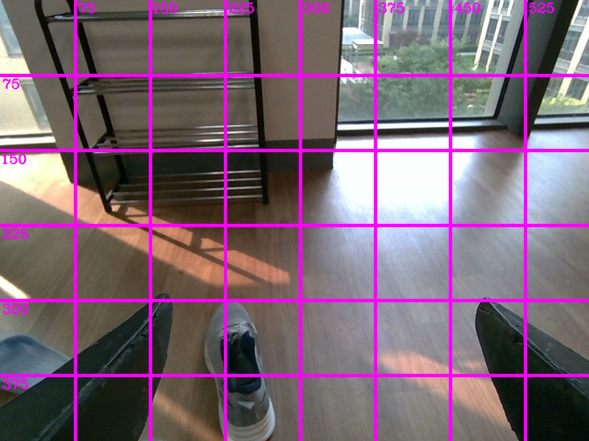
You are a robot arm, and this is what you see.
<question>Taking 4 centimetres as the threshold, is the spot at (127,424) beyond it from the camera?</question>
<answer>yep</answer>
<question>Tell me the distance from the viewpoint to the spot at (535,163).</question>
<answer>138.3 centimetres</answer>
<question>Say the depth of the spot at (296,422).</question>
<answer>58.8 centimetres</answer>
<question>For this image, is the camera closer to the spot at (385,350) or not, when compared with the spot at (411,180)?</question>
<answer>yep</answer>
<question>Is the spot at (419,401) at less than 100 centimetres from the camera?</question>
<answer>yep</answer>
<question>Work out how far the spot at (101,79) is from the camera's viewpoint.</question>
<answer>108.2 centimetres</answer>
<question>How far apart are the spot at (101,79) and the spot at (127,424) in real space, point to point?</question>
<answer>123.5 centimetres</answer>
